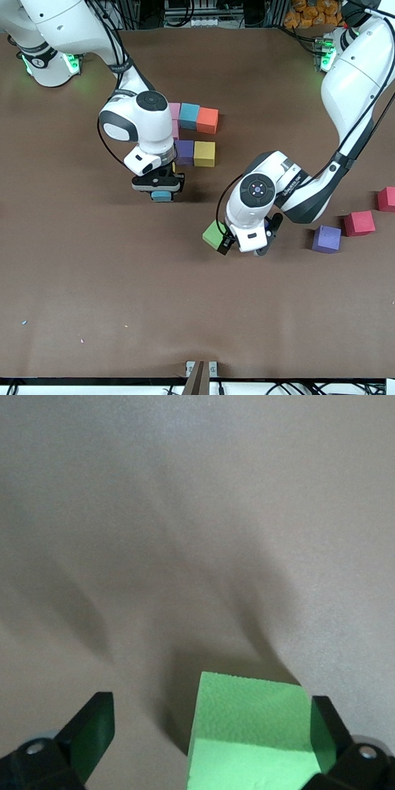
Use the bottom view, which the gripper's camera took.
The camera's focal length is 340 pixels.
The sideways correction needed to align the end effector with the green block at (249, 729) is 1.7cm right.
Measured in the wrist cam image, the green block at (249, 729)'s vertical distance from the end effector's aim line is 0.2cm down.
